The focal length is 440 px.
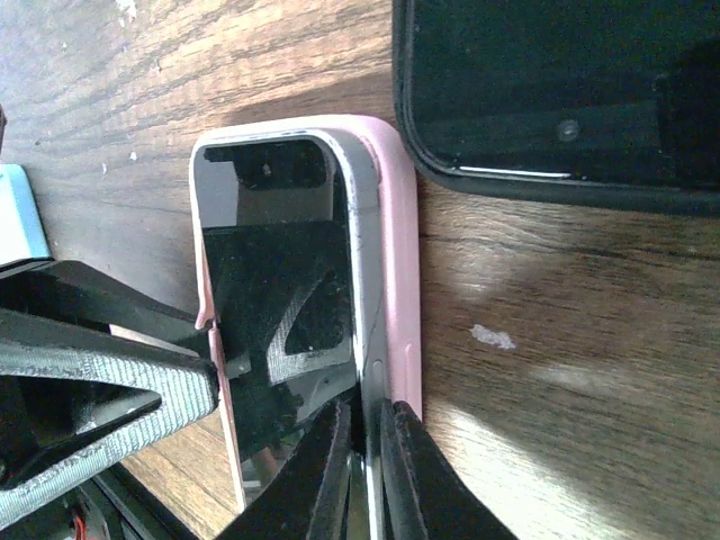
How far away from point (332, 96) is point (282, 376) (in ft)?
0.231

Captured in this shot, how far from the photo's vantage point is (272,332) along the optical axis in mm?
112

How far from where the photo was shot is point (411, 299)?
0.294 feet

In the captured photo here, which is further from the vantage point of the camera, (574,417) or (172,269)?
(172,269)

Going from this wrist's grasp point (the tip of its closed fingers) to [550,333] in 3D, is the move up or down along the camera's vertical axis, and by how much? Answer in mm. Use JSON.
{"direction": "up", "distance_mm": 22}

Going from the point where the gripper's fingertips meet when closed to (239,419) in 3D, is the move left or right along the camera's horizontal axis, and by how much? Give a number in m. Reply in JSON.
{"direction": "left", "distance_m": 0.039}

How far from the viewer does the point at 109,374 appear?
0.400 feet

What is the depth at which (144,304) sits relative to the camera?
6.02 inches

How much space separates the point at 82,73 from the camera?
191 mm

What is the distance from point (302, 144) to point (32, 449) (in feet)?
0.418

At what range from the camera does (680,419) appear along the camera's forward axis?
0.071m

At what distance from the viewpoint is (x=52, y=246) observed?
0.283 metres

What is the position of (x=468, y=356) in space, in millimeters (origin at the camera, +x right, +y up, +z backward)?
(24, -19, -95)

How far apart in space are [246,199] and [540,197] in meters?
0.066

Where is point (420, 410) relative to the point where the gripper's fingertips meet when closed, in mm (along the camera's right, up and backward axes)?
(13, 2, -6)

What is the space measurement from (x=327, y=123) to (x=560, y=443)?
0.258ft

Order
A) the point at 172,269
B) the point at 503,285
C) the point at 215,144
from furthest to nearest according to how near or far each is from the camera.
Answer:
the point at 172,269 > the point at 215,144 > the point at 503,285

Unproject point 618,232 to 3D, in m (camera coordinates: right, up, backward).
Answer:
(0.043, 0.006, -0.071)

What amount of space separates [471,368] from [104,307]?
0.420ft

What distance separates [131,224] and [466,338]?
16.2 cm

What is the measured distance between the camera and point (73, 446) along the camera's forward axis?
0.423ft

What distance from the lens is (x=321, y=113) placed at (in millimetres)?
106

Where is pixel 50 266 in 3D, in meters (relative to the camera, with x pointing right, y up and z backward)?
(-0.111, 0.001, -0.157)

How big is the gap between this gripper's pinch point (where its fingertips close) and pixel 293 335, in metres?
0.027

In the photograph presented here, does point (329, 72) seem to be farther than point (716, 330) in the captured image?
Yes

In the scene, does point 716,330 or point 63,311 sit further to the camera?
point 63,311

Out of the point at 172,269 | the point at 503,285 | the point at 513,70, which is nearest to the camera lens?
the point at 513,70
